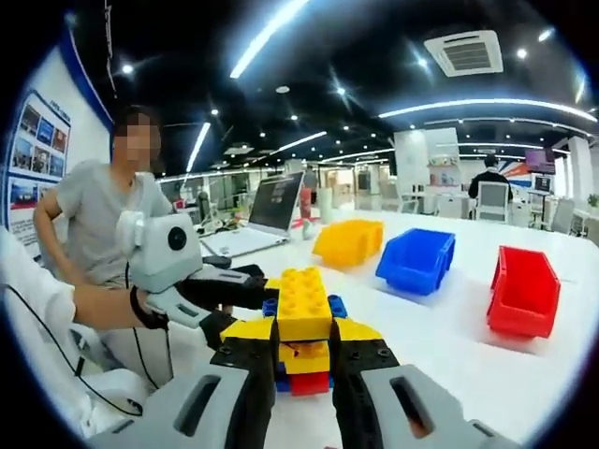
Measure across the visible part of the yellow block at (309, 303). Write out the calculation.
Physical span ≈ 3.1 cm
Edges: (278, 305), (328, 303)
Span in the image = sqrt((328 - 278)^2 + (305 - 303)^2) = 50 px
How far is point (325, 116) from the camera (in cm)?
388.7
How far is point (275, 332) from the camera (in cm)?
9.5
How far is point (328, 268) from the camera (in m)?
0.444
